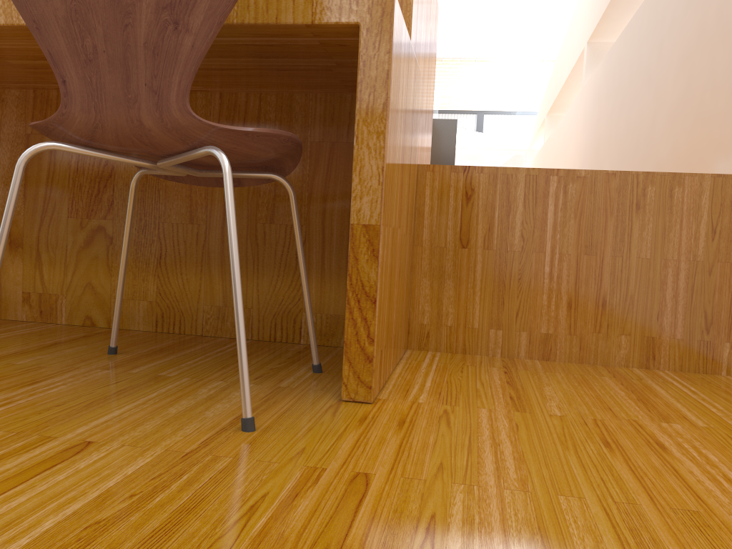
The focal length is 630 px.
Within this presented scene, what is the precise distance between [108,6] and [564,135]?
4171 mm

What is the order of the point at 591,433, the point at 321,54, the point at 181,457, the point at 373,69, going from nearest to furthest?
1. the point at 181,457
2. the point at 591,433
3. the point at 373,69
4. the point at 321,54

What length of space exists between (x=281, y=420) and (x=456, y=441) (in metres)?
0.23

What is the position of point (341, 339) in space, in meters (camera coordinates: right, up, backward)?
(-0.06, -0.15, -1.41)

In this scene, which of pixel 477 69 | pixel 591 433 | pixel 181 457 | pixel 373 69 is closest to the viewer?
pixel 181 457

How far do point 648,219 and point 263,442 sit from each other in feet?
3.18

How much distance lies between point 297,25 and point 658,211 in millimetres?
844

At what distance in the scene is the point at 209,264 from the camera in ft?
4.78

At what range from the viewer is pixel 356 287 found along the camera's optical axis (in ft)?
3.09

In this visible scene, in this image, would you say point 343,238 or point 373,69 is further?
point 343,238

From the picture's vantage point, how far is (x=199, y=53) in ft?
2.66

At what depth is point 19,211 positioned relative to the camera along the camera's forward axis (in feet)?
5.03

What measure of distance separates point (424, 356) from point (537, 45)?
7.89m

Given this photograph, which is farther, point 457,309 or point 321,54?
point 457,309

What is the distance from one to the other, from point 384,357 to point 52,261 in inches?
36.7

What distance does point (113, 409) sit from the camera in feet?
2.80

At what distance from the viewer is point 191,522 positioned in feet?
1.76

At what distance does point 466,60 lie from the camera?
27.7ft

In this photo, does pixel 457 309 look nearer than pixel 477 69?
Yes

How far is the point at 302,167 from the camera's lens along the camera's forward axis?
4.62 ft

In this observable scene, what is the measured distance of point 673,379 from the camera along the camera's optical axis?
4.11ft

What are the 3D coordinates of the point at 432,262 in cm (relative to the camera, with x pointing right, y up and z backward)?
(15, 3, -141)

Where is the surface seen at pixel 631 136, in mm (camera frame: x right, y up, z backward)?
(1047, 545, -2499)
